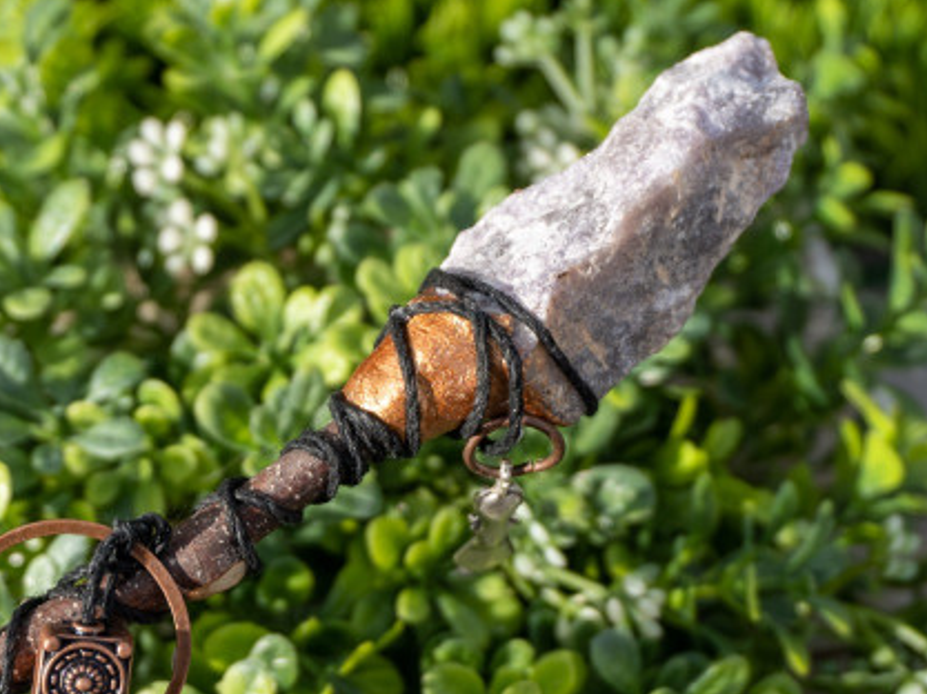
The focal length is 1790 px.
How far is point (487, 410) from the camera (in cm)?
21.4
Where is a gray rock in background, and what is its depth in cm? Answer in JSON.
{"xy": [643, 216], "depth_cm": 21.5}
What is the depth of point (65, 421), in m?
0.266
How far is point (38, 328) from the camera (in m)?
0.288
